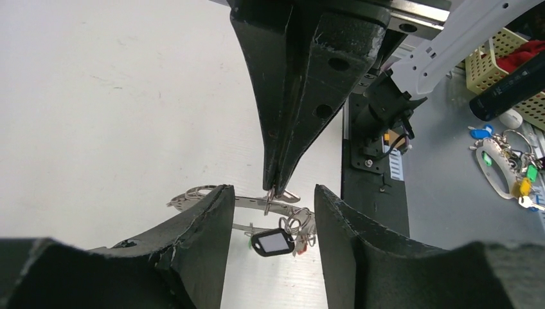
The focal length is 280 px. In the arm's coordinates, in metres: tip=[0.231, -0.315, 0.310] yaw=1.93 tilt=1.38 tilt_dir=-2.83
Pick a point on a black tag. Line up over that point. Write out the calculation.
Black tag: pixel (272, 243)
Where the gripper would land: (223, 264)
Offset right in the image ≈ 0.023 m
Offset up in the image ≈ -0.008 m (as if seen from straight overhead; perspective puts the point's pixel above the landing spot)
Image right, in the arm's axes = (cos(yaw), sin(yaw)) = (cos(1.93), sin(1.93)) = (-0.352, 0.936)
Image up, in the arm's axes = (-sin(yaw), cos(yaw)) = (-0.936, -0.352)
Move = offset right × image right + offset up × image up = 0.023 × (-0.352, 0.936) + (-0.008) × (-0.936, -0.352) = (-0.001, 0.024) m
Goal = tip + move = (0.231, -0.315) + (-0.001, 0.024) = (0.230, -0.291) m
Distance to move = √((-0.001)² + 0.024²) = 0.024 m
Lined up before moving (within 0.02 m)? 0.024 ≥ 0.02, so no
